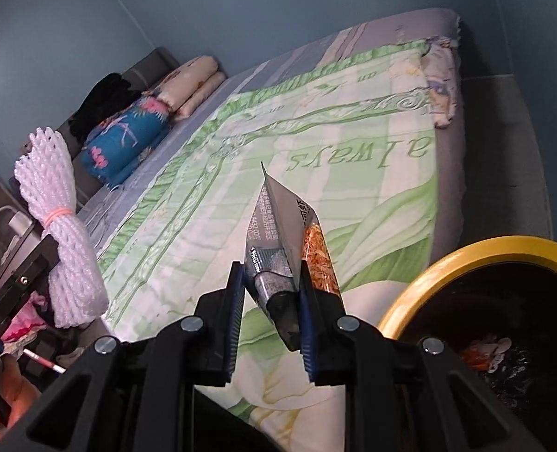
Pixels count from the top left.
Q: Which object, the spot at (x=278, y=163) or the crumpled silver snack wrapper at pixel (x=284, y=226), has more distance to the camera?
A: spot at (x=278, y=163)
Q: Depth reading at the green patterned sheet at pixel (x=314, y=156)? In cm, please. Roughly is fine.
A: 64
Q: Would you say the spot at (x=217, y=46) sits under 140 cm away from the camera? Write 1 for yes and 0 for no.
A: 0
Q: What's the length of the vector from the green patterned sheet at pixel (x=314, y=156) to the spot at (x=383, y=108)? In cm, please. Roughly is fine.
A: 21
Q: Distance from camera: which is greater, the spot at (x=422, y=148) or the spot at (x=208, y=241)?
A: spot at (x=208, y=241)
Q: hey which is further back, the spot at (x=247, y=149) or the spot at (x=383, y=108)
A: spot at (x=247, y=149)
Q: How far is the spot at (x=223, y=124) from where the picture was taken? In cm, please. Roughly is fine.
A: 118
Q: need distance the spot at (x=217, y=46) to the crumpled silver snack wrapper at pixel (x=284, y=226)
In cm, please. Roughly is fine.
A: 235
